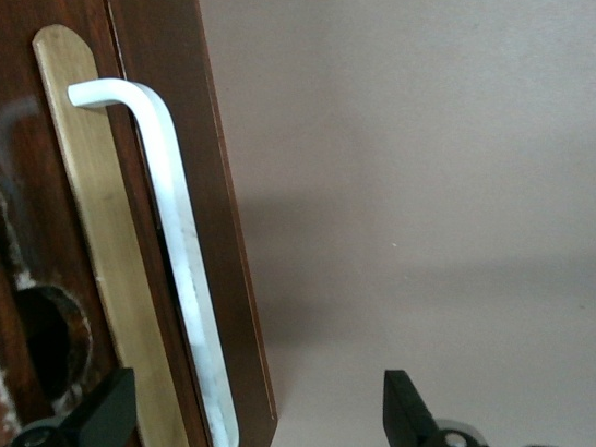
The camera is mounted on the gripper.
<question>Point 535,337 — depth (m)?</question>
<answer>approx. 0.288 metres</answer>
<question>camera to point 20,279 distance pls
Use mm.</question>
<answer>approx. 120 millimetres</answer>
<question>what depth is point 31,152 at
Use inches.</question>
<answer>approx. 5.1 inches</answer>
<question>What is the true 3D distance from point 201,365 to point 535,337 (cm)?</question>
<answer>approx. 23.7 centimetres</answer>
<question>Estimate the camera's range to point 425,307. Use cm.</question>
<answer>approx. 29.9 centimetres</answer>
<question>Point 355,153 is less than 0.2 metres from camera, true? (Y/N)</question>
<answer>N</answer>
